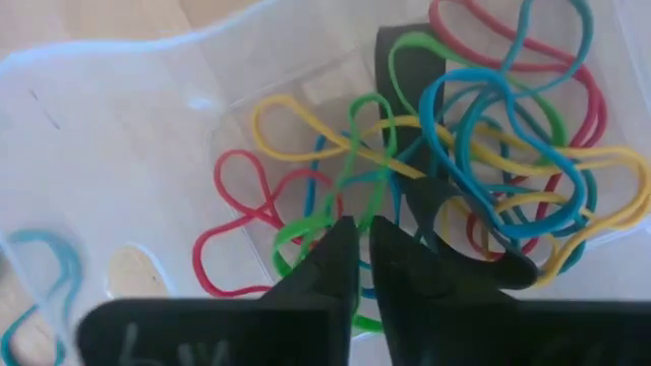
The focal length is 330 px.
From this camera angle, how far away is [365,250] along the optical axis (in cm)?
13.5

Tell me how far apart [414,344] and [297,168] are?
3.33 inches

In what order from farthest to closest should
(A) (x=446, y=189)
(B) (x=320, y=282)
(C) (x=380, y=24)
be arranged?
(C) (x=380, y=24)
(A) (x=446, y=189)
(B) (x=320, y=282)

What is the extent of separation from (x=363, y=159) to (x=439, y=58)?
4.5 centimetres

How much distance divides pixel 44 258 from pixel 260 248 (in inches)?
3.99

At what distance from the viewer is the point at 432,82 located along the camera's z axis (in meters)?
0.116

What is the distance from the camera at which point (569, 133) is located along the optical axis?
13.2 cm

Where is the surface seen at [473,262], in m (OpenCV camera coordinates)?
(0.054, 0.029, 0.117)

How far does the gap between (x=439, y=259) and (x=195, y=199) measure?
4.23 inches

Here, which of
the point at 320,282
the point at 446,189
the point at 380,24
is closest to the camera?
the point at 320,282

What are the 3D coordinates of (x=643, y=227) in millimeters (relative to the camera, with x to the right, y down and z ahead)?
(135, 19, 138)

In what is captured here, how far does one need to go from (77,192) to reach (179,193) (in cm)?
4.6

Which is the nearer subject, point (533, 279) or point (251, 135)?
point (533, 279)

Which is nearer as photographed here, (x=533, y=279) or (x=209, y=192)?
(x=533, y=279)

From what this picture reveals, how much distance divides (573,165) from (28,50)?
215mm

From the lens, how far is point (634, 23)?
126mm

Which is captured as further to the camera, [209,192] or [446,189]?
[209,192]

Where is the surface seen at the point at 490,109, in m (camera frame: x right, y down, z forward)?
(0.061, -0.026, 0.120)

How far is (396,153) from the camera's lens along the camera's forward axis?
0.395ft

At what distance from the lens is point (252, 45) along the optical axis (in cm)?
13.3

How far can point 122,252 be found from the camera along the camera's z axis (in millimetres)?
149

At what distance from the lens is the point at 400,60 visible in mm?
120

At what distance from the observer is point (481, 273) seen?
0.374 ft
